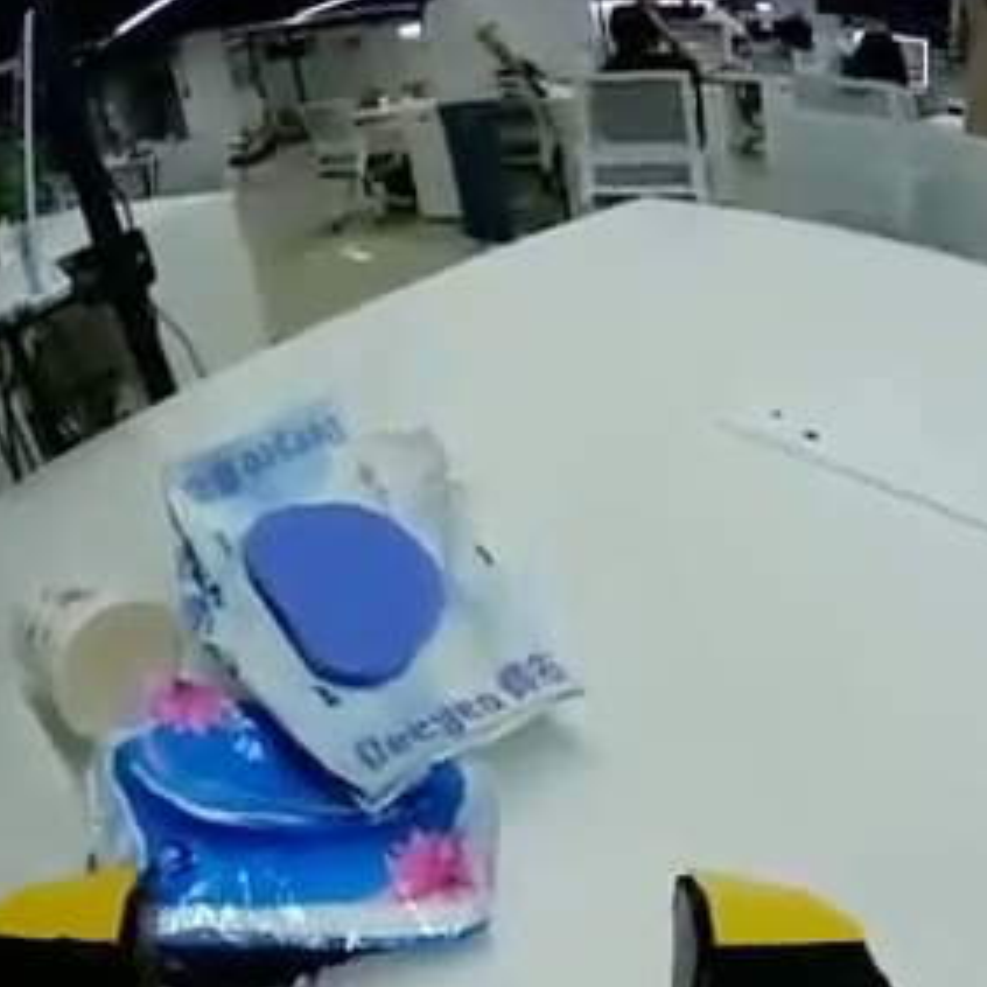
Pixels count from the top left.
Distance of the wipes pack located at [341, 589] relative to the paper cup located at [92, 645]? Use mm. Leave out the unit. 118
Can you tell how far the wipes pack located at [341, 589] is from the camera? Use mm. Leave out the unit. 319
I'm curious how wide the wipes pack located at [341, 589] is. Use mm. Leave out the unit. 128
